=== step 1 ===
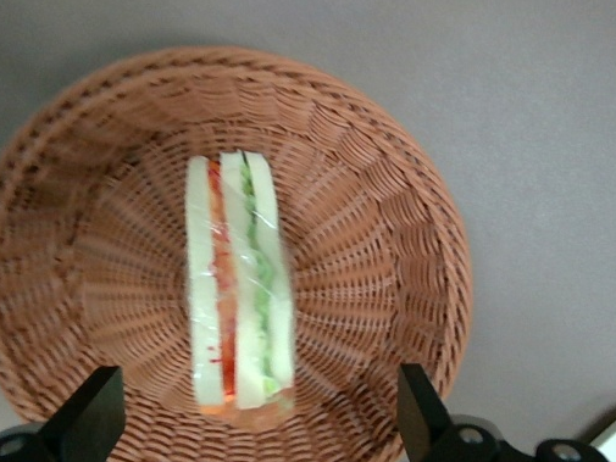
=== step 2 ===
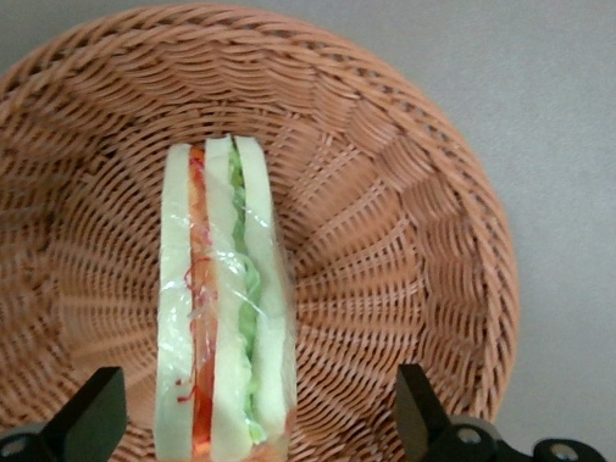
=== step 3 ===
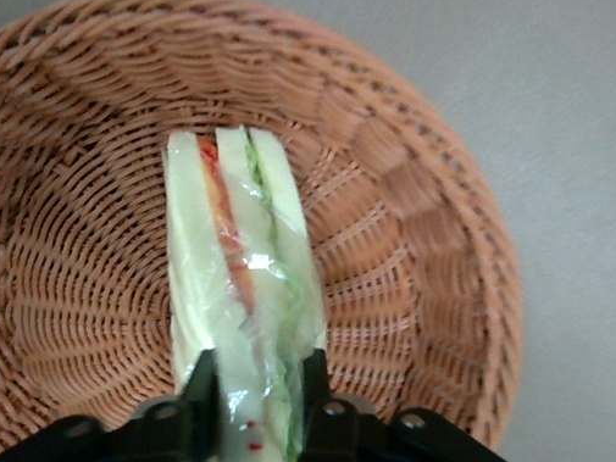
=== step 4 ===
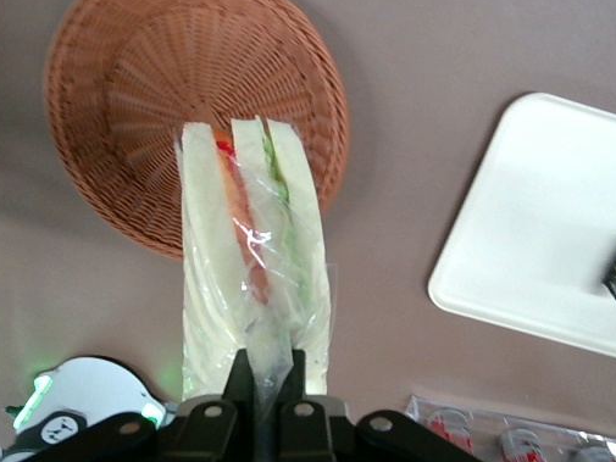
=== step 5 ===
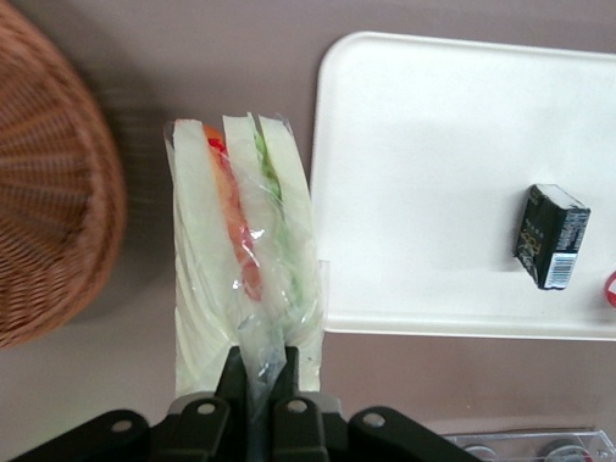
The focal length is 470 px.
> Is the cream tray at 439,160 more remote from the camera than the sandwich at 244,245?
yep
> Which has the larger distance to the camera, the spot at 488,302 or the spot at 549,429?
spot at 549,429
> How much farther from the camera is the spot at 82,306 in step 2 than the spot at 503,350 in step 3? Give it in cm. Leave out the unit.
7.8
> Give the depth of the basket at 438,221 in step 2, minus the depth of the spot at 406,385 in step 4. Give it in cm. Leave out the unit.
-40.8
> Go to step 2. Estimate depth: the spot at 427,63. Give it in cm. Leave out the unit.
24.0
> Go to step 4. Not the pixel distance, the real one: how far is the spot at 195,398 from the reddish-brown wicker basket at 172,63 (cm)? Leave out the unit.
41.1
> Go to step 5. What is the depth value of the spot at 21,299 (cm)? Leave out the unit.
40.2
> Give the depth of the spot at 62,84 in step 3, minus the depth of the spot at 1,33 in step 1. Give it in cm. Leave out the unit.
-9.0
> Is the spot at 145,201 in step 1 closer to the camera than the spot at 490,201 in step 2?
nope
